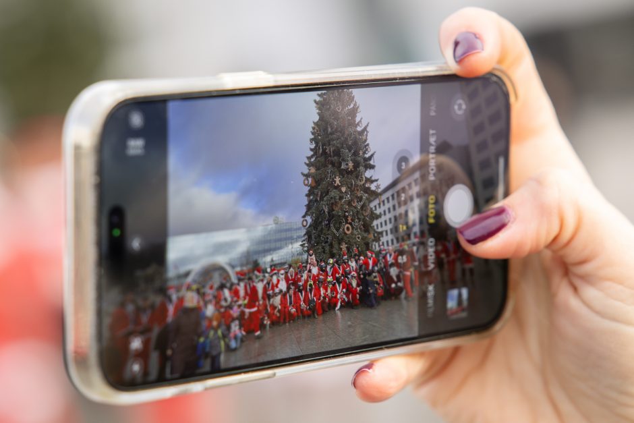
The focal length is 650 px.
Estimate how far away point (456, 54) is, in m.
0.20
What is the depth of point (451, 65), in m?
0.20
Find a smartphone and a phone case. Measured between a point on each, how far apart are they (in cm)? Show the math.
Smartphone: pixel (276, 222), depth ≈ 18.0 cm
Phone case: pixel (87, 221), depth ≈ 16.7 cm
Gap in the image plane ≈ 4.8 cm
Depth gap = 18.0 - 16.7 = 1.3 cm
Straight-line distance = √(gap in the image plane² + depth gap²) = √(4.8² + 1.3²) = 5.0 cm
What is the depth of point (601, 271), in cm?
19.1
